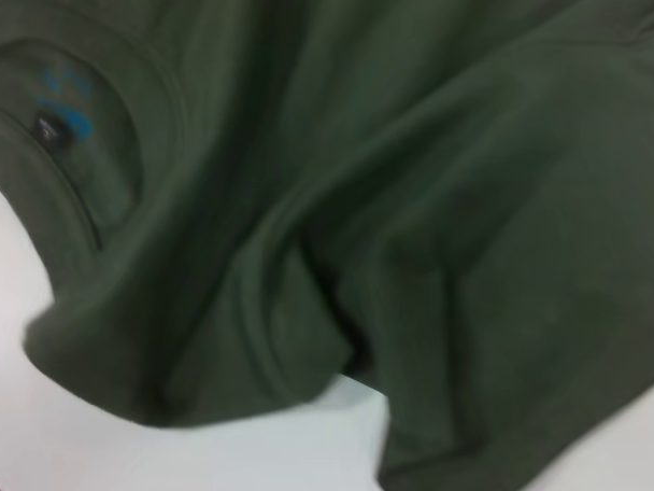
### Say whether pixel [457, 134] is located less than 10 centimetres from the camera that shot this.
no

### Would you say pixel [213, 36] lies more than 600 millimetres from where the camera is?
no

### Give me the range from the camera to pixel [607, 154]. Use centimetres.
About 24.5 centimetres.

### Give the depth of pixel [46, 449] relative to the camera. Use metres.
It's about 0.288 metres away.

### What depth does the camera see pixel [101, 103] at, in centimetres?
Close to 29.4 centimetres.

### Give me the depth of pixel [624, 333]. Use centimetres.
Pixel [624, 333] sits about 23.8 centimetres away.

